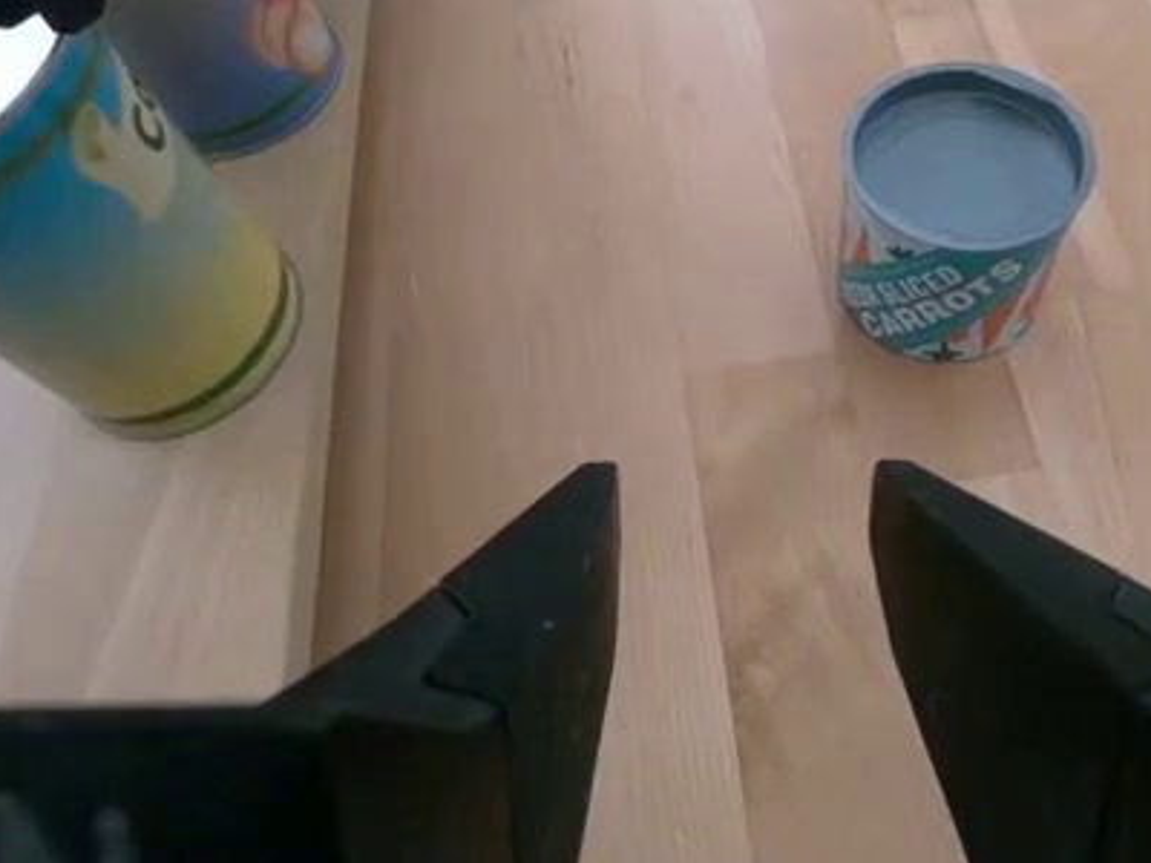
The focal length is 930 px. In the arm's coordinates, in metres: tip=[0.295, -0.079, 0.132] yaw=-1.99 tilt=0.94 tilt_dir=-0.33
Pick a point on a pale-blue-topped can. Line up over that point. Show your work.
Pale-blue-topped can: at (971, 151)
Going straight down, the gripper lands at: (791, 741)
Offset right in the image ≈ 0.060 m
Offset up in the image ≈ 0.141 m
Image right, in the arm's axes = (cos(yaw), sin(yaw)) = (cos(-1.99), sin(-1.99)) = (-0.407, -0.913)
Image up, in the arm's axes = (-sin(yaw), cos(yaw)) = (0.913, -0.407)
Move = offset right · image right + offset up · image up = 0.060 · (-0.407, -0.913) + 0.141 · (0.913, -0.407) = (0.104, -0.112) m
Goal = tip + move = (0.295, -0.079) + (0.104, -0.112) = (0.399, -0.191) m
Length of the move = √(0.104² + (-0.112)²) = 0.153 m
Already lined up (within 0.02 m)? 0.153 ≥ 0.02, so no
